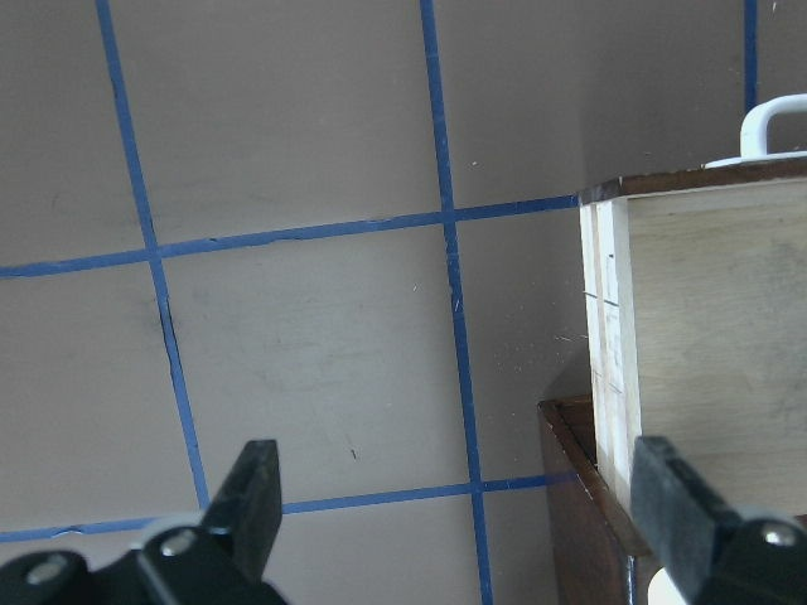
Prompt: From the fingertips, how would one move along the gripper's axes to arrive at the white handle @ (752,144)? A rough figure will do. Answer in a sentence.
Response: 166 mm to the right, 88 mm up and 182 mm forward to get there.

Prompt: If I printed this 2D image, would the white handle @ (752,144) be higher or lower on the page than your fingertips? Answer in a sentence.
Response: The white handle @ (752,144) is higher in the 2D image.

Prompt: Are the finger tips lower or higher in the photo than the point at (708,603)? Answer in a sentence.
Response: In the photo, the finger tips appear higher than the point at (708,603).

